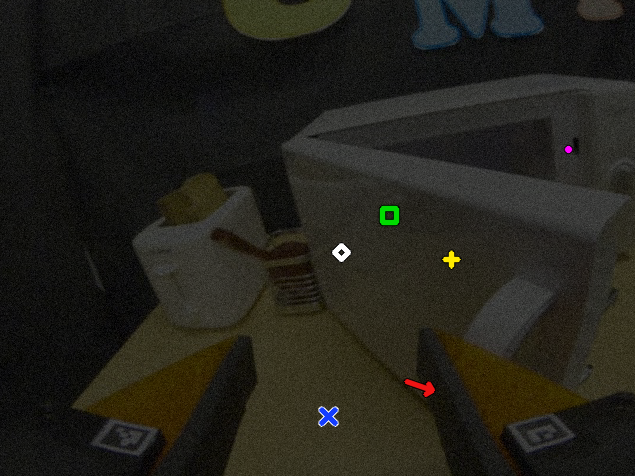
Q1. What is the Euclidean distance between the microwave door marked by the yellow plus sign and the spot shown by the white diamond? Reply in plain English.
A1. 18.7 centimetres or so.

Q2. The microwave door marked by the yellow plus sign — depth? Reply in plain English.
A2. It's 20.0 centimetres away.

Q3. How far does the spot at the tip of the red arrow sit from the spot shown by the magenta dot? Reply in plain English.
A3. 41.9 centimetres or so.

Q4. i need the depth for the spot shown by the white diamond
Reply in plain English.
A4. Depth: 38.0 centimetres.

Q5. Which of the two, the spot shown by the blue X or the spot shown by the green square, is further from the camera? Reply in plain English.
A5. The spot shown by the blue X lies farther out.

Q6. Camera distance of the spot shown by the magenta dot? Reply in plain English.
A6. Roughly 38.5 centimetres from the viewpoint.

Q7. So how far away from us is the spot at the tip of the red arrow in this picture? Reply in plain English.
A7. Around 12.4 centimetres.

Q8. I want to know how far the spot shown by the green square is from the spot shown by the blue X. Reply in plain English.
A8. My estimate is 26.6 centimetres.

